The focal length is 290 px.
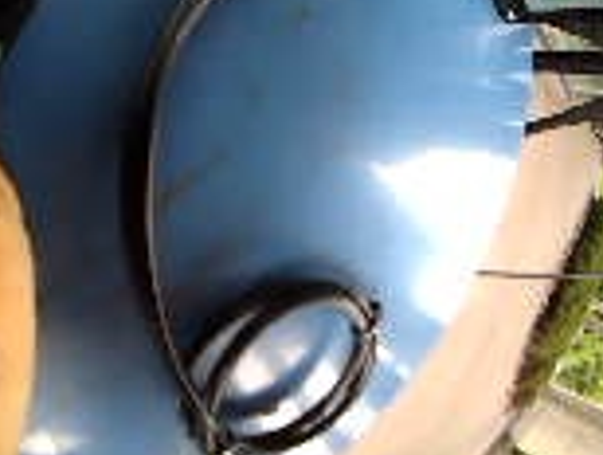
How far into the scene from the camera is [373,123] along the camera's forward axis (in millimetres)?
111

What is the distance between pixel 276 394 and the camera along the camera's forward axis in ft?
0.434

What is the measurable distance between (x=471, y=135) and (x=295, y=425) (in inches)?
7.36

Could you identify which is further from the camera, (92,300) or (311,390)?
(311,390)

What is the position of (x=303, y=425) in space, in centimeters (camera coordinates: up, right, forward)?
(-10.1, 0.2, 13.7)

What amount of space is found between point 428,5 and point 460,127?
0.069 meters

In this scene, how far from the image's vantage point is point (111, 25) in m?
0.053

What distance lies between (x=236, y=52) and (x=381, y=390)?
0.698 feet

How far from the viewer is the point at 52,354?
0.069m

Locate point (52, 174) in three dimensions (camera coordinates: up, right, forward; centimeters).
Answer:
(1.1, -6.1, 5.7)

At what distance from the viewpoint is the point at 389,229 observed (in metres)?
0.137

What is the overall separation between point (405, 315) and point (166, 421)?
5.33 inches

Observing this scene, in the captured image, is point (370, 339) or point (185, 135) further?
point (370, 339)

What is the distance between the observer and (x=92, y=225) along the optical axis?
6.7cm

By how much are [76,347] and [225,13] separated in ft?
0.359

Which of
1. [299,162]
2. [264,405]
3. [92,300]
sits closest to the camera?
[92,300]

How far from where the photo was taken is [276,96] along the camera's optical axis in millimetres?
85

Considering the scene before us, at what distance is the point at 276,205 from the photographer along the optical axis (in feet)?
0.323

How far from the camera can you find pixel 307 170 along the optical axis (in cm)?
10.1

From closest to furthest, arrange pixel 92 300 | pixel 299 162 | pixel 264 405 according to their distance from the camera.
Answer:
pixel 92 300, pixel 299 162, pixel 264 405

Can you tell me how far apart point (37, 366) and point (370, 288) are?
136 mm

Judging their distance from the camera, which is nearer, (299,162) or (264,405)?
(299,162)

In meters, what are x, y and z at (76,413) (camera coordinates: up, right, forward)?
(-0.070, -0.077, 0.078)
